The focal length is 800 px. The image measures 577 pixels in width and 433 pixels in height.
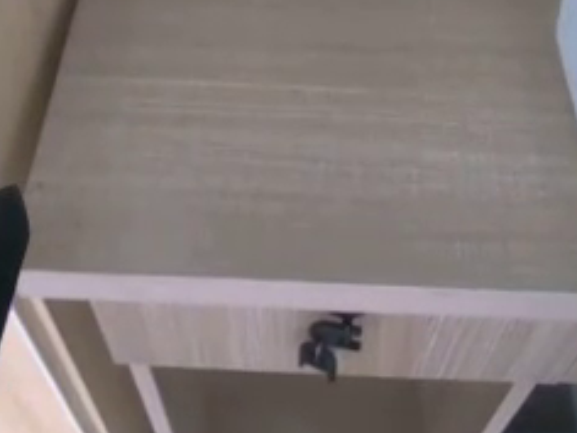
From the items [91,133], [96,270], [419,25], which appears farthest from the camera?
[419,25]

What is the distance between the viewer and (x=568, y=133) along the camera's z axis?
46.6cm

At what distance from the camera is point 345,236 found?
42.0 centimetres

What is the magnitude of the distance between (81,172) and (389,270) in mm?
174

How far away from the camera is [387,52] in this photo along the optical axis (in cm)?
49.7

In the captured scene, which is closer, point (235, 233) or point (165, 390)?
point (235, 233)

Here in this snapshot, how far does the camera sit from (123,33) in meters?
0.500

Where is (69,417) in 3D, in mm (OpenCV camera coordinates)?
(-181, 166, 653)

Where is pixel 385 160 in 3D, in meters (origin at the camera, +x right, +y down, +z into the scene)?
(0.052, -0.030, 0.449)

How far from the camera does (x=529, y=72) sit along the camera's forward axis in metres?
0.492

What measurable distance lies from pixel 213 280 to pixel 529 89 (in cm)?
22.3

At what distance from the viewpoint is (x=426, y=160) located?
0.450 metres

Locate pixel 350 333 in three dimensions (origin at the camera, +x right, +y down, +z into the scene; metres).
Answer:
(0.033, 0.064, 0.439)

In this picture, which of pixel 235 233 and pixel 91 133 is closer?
pixel 235 233

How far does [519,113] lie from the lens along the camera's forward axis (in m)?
0.473

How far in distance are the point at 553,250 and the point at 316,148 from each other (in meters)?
0.136

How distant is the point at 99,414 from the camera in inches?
27.13

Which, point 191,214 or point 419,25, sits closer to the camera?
point 191,214

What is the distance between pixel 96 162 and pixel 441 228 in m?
0.189

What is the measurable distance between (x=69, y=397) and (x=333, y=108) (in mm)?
327

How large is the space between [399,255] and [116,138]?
17.0 centimetres

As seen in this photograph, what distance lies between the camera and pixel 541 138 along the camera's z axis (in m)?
0.463

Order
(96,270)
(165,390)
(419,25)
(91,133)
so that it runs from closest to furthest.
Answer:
(96,270) < (91,133) < (419,25) < (165,390)
